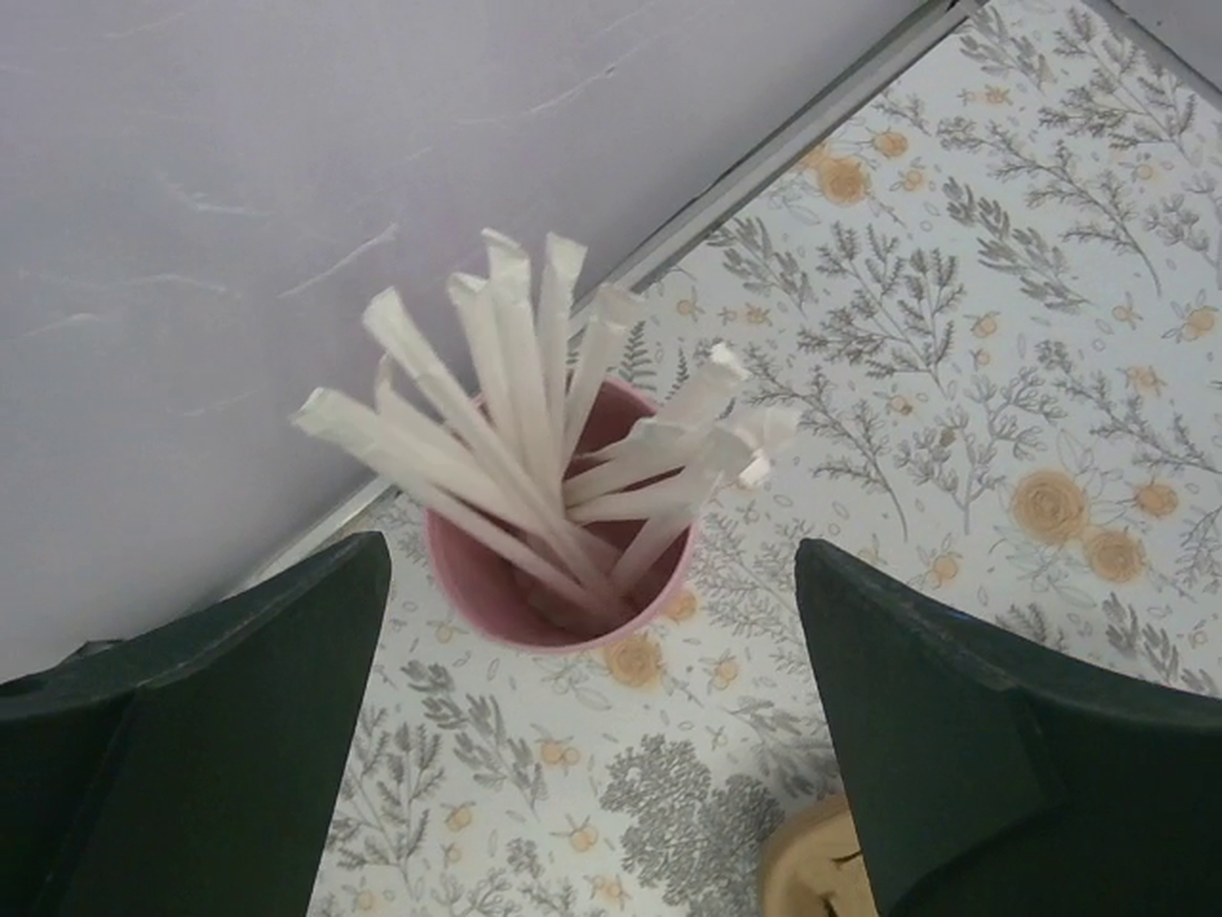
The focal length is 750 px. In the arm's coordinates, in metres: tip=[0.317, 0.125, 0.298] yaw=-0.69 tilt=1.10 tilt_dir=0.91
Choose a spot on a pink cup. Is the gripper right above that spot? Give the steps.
Pink cup: pixel (468, 564)
Spot straight below the gripper: (623, 601)
Offset right in the picture ≈ -0.063 m
Offset up in the picture ≈ 0.012 m
Picture right, in the arm's axes = (cos(yaw), sin(yaw)) = (cos(-0.69), sin(-0.69)) = (0.771, -0.637)
Picture up, in the arm's axes = (-sin(yaw), cos(yaw)) = (0.637, 0.771)
Move = offset right × picture right + offset up × picture up = -0.063 × (0.771, -0.637) + 0.012 × (0.637, 0.771) = (-0.041, 0.049) m
Goal = tip + move = (0.317, 0.125) + (-0.041, 0.049) = (0.276, 0.174) m
Length of the move = √((-0.041)² + 0.049²) = 0.064 m
Lined up (within 0.02 m)? 0.064 ≥ 0.02, so no
